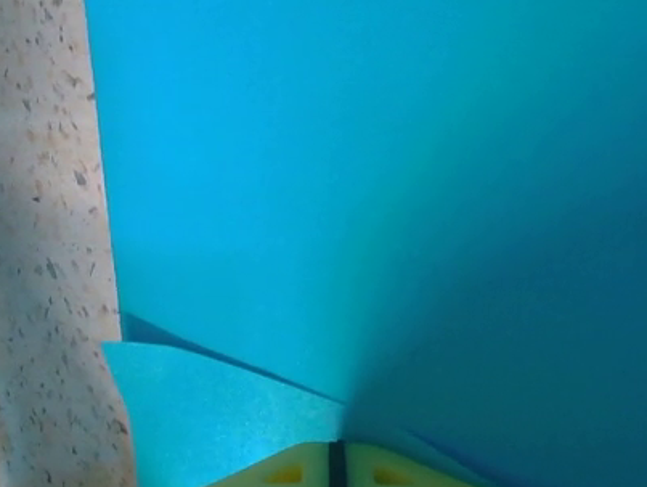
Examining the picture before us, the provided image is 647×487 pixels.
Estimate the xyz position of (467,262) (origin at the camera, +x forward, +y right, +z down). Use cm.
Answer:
(7.7, 1.8, 0.2)

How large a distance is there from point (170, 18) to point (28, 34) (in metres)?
0.047

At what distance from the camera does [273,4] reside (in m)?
0.088

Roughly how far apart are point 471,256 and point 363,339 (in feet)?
0.071

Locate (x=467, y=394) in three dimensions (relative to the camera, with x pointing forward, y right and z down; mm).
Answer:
(80, 19, 19)

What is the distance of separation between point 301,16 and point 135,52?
3.8 cm

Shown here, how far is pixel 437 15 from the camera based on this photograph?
0.073 meters

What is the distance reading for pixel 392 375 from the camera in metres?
0.087

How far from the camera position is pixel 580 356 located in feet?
0.230

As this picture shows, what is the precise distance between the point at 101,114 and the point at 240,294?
0.046 m

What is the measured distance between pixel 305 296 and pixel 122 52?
0.056 meters

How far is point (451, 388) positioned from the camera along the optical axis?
0.082 meters

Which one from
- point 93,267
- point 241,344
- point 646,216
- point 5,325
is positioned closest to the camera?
point 646,216

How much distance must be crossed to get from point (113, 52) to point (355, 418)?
3.02 inches

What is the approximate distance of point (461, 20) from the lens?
0.234 ft

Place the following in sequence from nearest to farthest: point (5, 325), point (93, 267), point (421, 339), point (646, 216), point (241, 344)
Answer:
point (646, 216) → point (421, 339) → point (241, 344) → point (93, 267) → point (5, 325)

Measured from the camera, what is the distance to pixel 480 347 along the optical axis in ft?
0.255

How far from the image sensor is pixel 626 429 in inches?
2.69

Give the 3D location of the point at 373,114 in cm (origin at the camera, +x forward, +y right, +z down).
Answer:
(8.1, 0.6, -1.7)

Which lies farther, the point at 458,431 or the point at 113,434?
the point at 113,434

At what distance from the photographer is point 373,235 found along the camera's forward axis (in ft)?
0.278

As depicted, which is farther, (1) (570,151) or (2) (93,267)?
(2) (93,267)

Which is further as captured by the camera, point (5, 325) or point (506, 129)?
point (5, 325)
